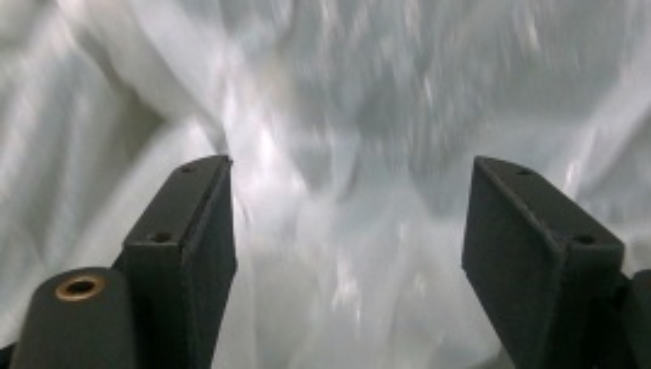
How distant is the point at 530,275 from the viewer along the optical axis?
0.082 metres

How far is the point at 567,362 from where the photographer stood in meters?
0.079

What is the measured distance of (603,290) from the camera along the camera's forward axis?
7.7 cm

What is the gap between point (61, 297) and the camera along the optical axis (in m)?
0.070

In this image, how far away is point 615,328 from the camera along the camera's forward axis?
0.072 meters

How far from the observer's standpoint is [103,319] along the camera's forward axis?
64 millimetres

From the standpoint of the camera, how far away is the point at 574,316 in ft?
0.255

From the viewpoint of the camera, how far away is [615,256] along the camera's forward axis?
7.5 centimetres

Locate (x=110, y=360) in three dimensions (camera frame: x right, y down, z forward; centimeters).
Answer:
(-2.4, 1.9, 5.7)

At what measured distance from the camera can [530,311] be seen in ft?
0.272
